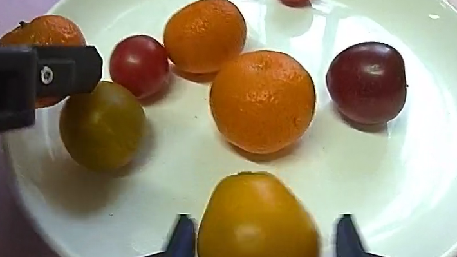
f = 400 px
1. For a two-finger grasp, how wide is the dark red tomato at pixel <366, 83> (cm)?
3.6
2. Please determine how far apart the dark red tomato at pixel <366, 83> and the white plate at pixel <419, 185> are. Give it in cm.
5.2
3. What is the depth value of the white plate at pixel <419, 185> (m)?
0.169
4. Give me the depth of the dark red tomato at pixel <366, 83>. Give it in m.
0.172
